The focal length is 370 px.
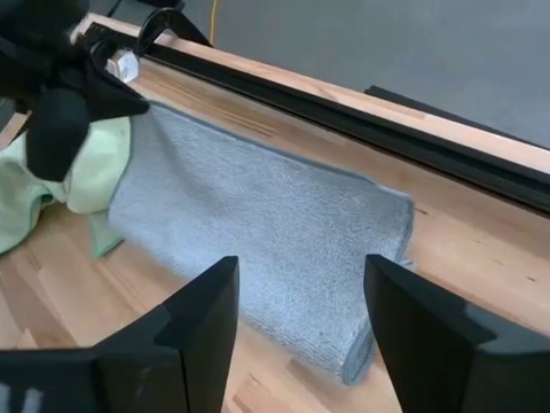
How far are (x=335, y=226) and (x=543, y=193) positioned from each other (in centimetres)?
13.9

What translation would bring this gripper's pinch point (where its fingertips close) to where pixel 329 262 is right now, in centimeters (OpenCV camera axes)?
(3.4, 2.4, 18.1)

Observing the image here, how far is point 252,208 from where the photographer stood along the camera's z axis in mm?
339

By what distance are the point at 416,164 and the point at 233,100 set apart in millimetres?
225

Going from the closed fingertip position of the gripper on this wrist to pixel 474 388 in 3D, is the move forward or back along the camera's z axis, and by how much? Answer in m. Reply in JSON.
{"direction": "back", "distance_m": 0.051}

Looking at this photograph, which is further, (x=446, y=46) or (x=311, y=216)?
(x=446, y=46)

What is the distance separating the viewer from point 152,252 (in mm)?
376

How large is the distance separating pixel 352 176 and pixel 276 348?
150 millimetres

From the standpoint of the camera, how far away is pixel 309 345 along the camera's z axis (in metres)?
0.267

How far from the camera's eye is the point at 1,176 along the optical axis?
0.477 metres

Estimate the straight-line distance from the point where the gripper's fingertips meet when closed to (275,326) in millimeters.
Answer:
191

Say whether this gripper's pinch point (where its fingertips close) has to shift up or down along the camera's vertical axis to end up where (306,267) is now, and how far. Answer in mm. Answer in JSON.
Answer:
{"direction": "down", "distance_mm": 30}

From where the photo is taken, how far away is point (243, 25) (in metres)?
1.915

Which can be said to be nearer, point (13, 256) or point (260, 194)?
point (260, 194)

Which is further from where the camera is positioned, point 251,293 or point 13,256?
point 13,256

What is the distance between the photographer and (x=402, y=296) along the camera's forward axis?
0.266 feet

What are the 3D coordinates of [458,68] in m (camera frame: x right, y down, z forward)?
(0.631, -0.474, 1.282)

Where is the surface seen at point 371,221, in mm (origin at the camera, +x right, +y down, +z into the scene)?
(74, 12, 285)

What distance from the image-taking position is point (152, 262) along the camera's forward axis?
389 millimetres

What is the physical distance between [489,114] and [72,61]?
1.225 m

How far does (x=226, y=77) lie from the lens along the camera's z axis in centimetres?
43.7

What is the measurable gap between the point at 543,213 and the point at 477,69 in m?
1.217

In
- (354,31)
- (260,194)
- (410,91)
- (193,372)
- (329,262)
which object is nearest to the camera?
(193,372)

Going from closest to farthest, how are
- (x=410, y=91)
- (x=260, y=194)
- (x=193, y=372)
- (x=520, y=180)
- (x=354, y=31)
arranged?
(x=193, y=372) → (x=520, y=180) → (x=260, y=194) → (x=410, y=91) → (x=354, y=31)

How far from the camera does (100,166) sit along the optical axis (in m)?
0.424

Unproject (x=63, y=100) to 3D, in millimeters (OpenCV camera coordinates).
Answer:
(-162, -81, 280)

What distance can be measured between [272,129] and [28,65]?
21.7 cm
